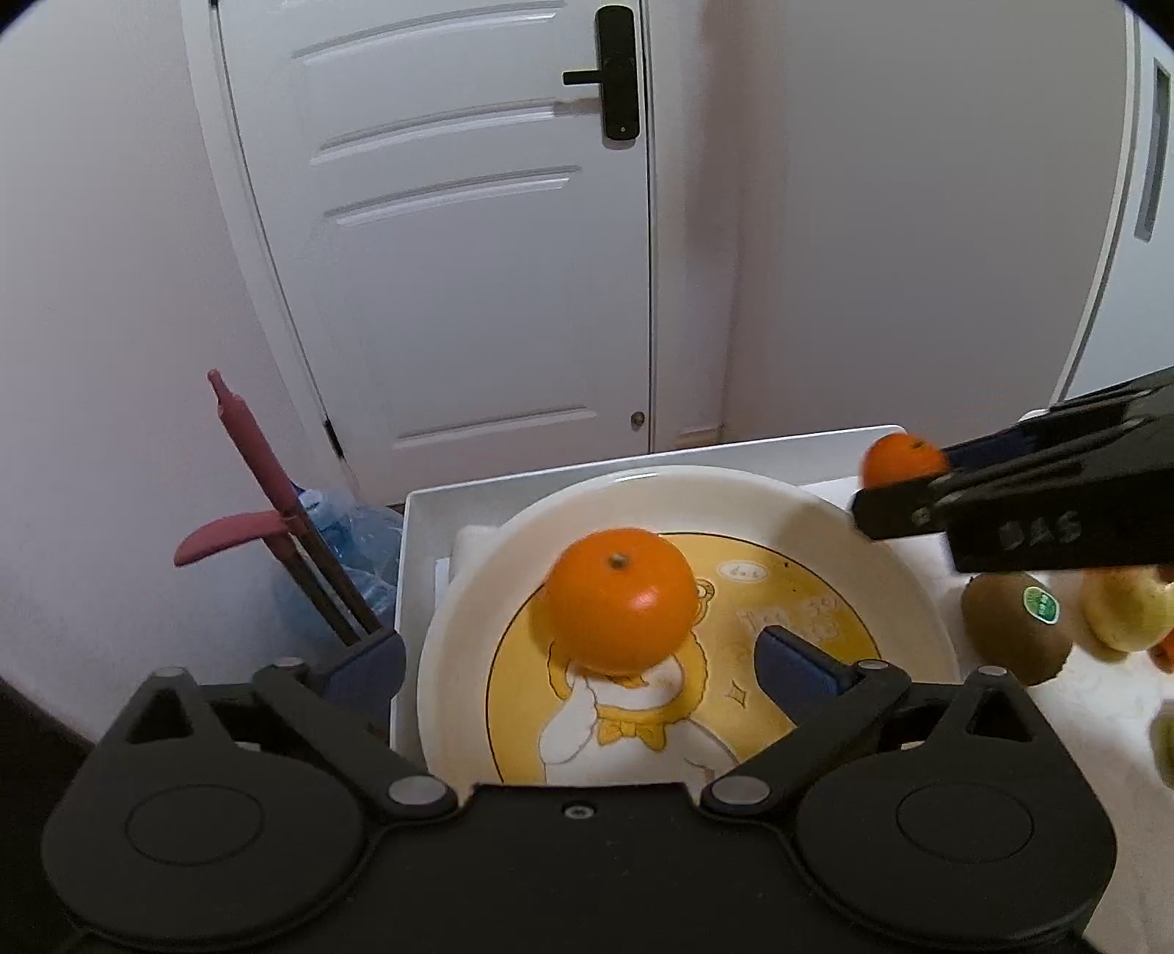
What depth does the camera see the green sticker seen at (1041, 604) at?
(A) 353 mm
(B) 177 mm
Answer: B
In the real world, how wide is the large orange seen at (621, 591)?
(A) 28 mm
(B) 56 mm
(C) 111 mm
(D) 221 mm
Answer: B
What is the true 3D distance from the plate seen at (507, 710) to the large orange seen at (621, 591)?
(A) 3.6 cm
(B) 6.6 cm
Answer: B
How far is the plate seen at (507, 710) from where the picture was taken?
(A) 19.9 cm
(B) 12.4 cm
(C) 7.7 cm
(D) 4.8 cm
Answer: A
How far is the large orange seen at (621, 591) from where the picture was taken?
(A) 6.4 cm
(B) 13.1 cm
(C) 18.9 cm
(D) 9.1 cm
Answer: C
